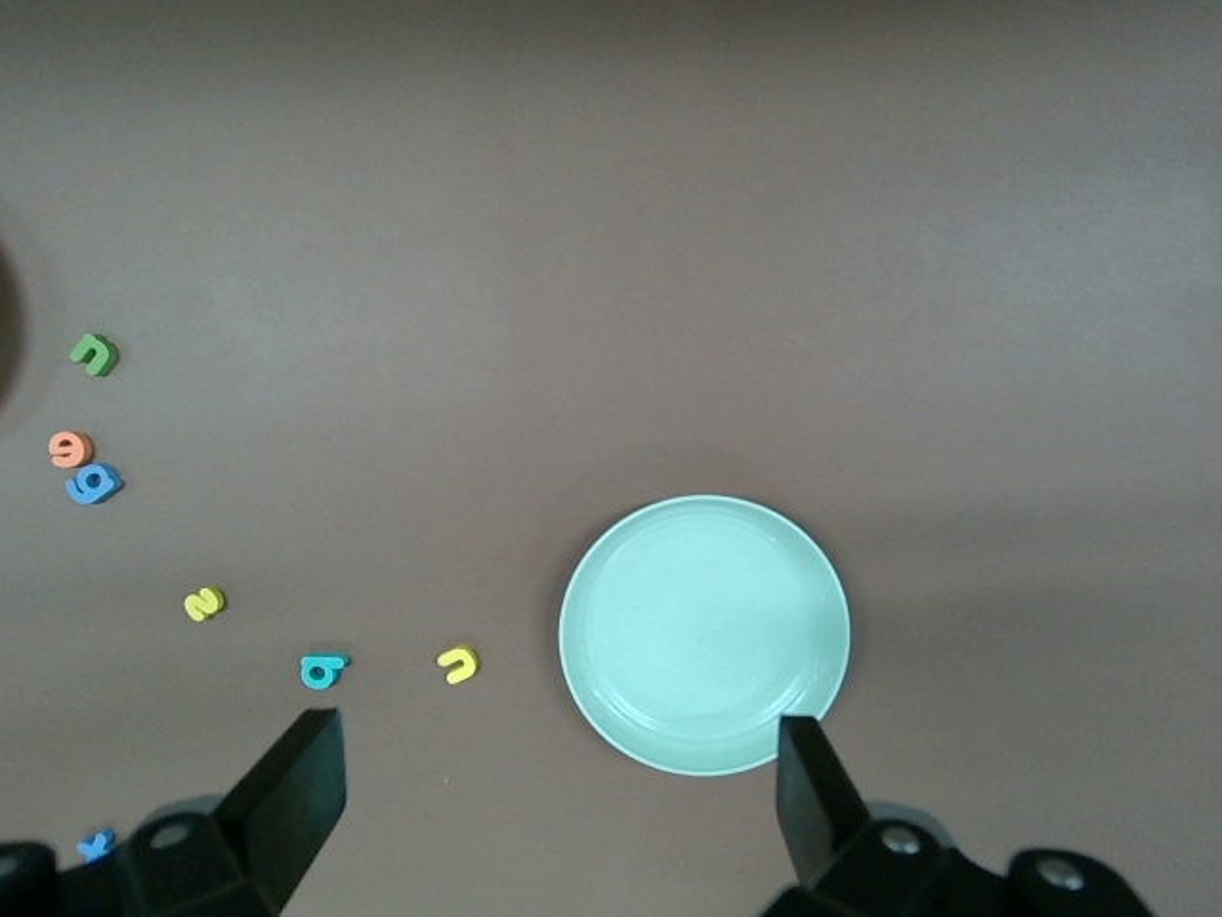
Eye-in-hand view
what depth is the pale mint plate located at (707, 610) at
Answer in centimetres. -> 52.2 centimetres
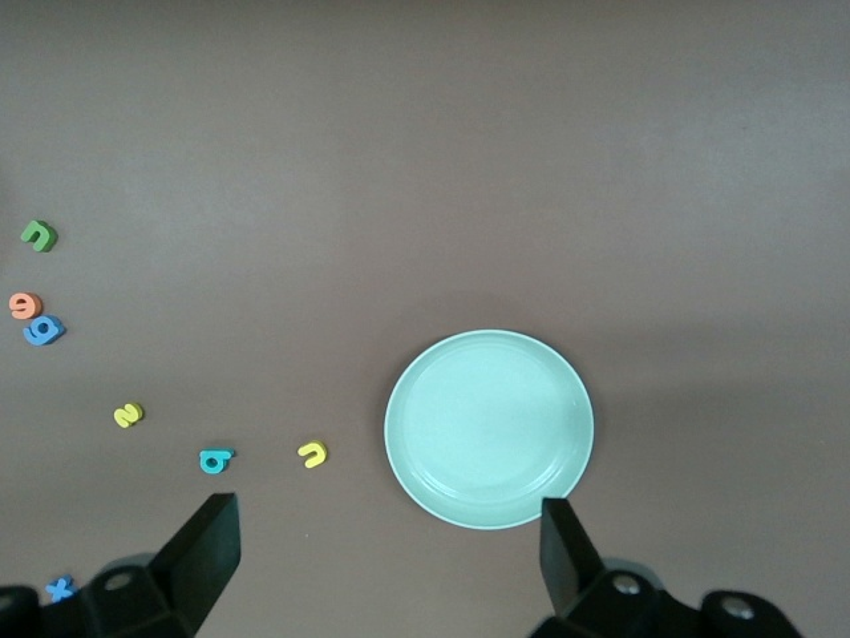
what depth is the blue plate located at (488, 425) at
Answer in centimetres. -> 50.7 centimetres
